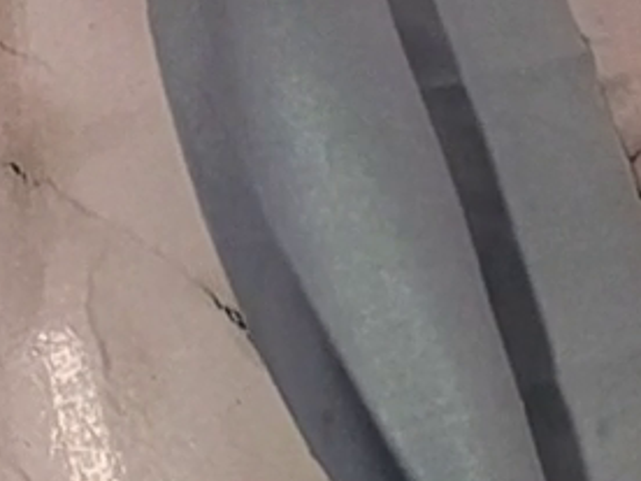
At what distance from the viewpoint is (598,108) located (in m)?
0.131

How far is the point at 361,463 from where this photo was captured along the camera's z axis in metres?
0.110

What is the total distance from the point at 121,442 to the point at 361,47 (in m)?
0.072

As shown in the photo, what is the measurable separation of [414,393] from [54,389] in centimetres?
6.3

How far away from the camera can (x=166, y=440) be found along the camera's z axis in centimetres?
12.4

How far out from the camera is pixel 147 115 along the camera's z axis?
143 millimetres

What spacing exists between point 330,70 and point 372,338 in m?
0.038

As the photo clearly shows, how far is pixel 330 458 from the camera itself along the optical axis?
11.4cm

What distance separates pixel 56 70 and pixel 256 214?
61 mm

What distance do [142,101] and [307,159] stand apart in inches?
1.87

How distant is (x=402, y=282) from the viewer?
4.32 inches

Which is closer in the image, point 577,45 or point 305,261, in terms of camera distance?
point 305,261

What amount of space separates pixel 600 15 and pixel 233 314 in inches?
3.31

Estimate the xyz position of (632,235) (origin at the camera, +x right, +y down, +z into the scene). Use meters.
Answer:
(0.050, -0.001, 0.123)

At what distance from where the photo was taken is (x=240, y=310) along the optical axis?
127mm

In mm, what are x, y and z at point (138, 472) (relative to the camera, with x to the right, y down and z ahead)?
(-30, 36, 123)

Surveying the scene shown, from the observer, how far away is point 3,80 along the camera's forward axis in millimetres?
152

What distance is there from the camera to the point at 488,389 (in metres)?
0.106

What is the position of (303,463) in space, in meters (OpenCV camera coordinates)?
(-0.003, 0.034, 0.120)
